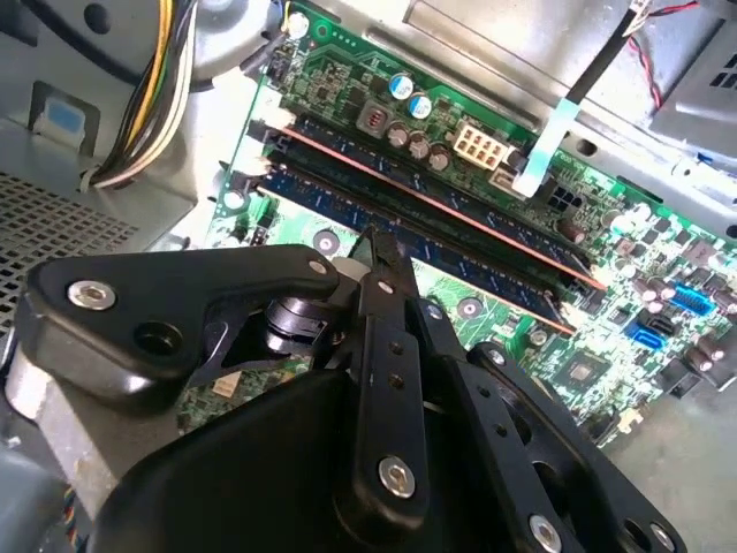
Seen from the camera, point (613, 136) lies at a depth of 0.194 metres.
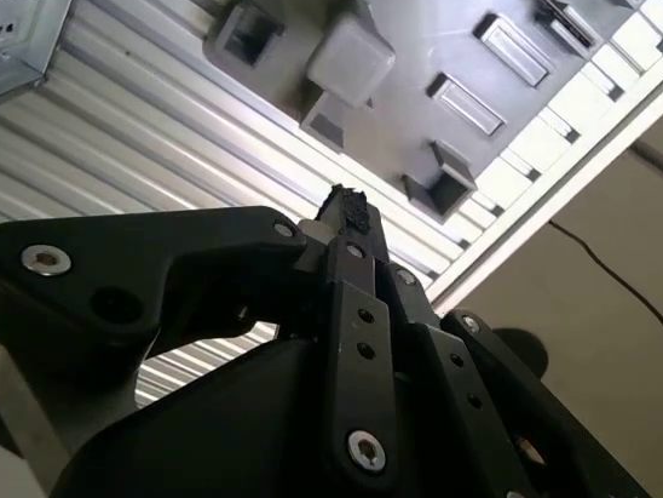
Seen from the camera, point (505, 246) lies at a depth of 0.407 metres.
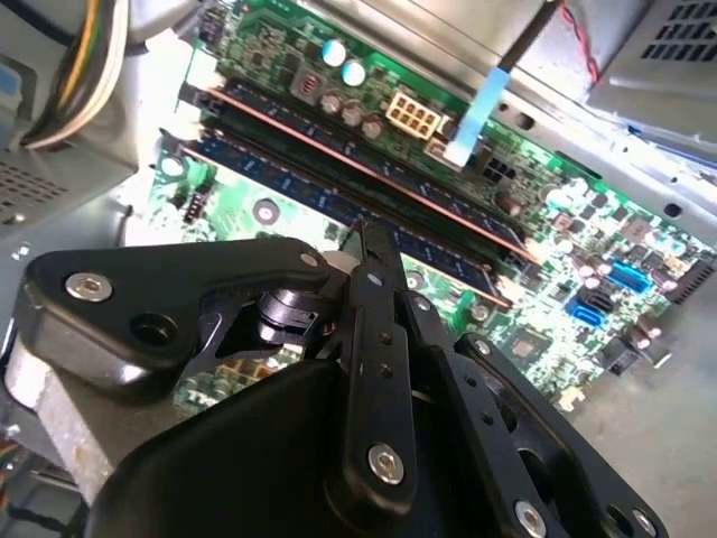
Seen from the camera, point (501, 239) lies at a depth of 0.169 metres.
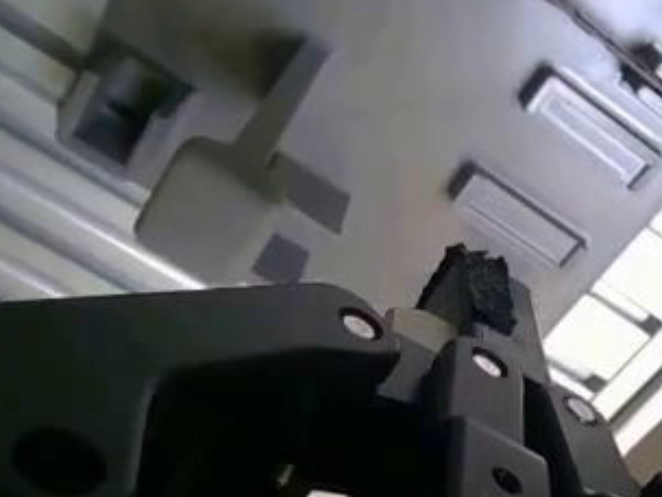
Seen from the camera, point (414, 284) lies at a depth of 0.369 metres.
